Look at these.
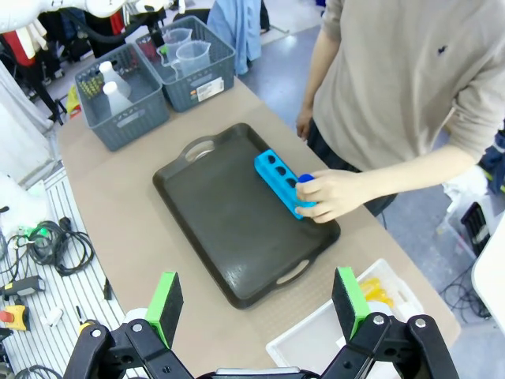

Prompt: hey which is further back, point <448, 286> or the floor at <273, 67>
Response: The floor at <273, 67>.

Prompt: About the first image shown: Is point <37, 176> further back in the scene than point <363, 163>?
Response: Yep.

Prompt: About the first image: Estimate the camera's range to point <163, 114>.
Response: Approx. 0.75 m.

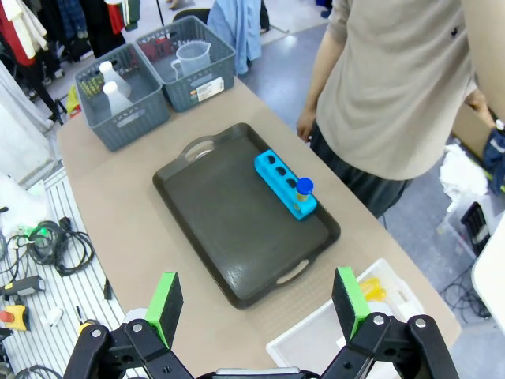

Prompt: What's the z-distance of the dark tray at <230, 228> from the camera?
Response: Approx. 0.64 m.

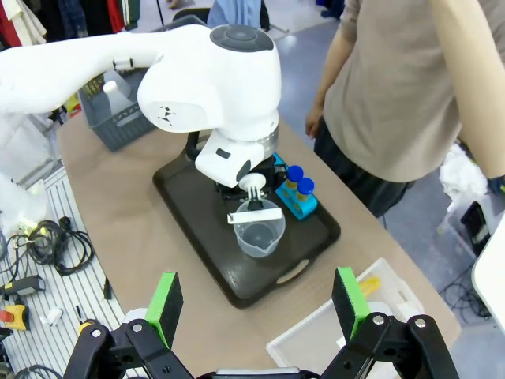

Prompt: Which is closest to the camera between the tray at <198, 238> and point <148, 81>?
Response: Point <148, 81>.

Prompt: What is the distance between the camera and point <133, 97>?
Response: Approx. 0.82 m.

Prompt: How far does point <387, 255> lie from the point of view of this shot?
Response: Approx. 0.60 m.

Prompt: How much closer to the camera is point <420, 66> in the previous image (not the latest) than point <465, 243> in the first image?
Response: 0.95 m.

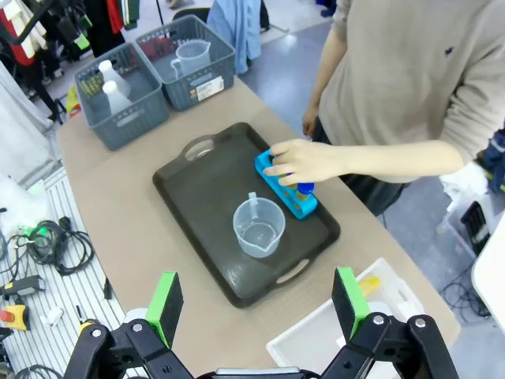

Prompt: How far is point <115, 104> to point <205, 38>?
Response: Approx. 0.37 m.

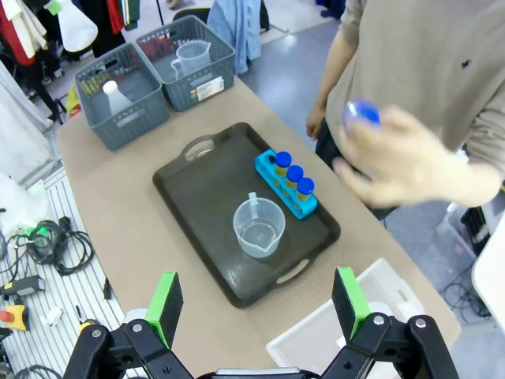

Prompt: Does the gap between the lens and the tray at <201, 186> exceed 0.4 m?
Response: Yep.

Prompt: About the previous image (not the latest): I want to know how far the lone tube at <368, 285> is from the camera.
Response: Approx. 0.54 m.

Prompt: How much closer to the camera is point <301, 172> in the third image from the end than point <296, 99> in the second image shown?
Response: 1.44 m.

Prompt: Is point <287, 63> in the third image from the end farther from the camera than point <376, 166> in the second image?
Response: Yep.

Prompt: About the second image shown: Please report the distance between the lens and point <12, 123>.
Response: Approx. 1.33 m.

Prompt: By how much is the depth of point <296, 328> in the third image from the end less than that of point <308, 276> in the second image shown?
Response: 0.08 m.

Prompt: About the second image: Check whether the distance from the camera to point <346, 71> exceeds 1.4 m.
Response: Nope.

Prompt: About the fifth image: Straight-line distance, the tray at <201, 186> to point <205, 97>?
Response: Approx. 0.29 m.

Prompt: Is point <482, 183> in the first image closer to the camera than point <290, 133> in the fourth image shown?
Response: Nope.

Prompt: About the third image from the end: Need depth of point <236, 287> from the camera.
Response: Approx. 0.58 m.

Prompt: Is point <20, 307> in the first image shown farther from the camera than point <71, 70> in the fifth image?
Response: Nope.

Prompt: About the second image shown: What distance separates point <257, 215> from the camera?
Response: Approx. 0.65 m.

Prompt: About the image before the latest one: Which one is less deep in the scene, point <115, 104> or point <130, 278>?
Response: Point <130, 278>.

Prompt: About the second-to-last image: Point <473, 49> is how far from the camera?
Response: Approx. 0.34 m.

